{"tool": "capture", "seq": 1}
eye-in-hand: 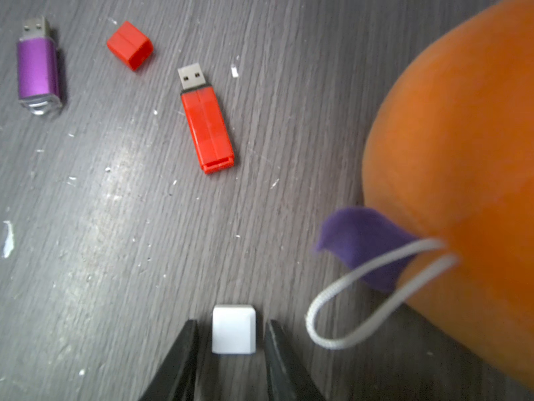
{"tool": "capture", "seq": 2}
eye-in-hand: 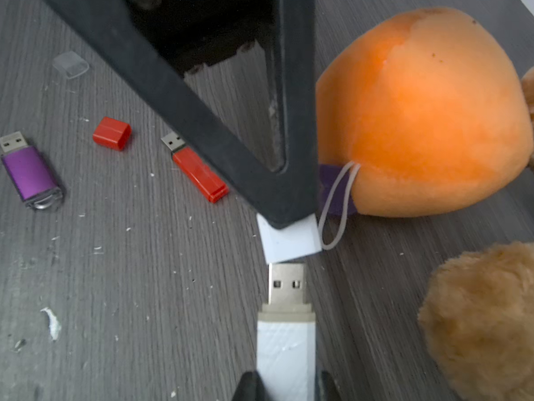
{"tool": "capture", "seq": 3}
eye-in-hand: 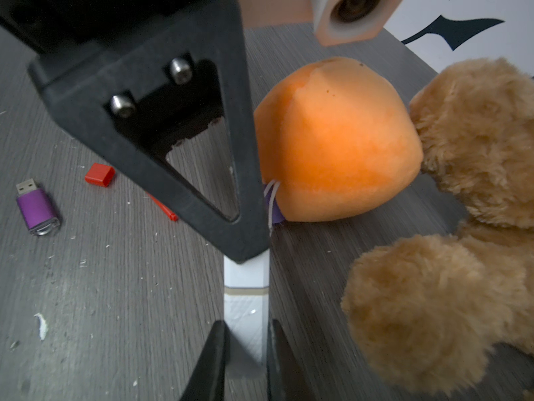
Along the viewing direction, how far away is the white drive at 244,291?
8.8 centimeters.
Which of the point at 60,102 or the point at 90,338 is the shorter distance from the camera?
The point at 60,102.
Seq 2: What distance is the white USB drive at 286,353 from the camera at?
8.5 centimeters.
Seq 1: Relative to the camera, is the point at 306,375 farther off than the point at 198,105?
Nope.
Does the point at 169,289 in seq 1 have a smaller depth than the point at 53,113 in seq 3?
Nope.
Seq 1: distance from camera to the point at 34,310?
8.5 centimeters.
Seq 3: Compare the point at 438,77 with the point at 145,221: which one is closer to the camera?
The point at 438,77.
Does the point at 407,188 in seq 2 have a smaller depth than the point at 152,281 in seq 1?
Nope.
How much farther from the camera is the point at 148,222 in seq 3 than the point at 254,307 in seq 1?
6.9 centimeters.
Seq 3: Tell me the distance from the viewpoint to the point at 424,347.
9.3 centimeters.
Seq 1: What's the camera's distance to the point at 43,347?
8.3 centimeters.
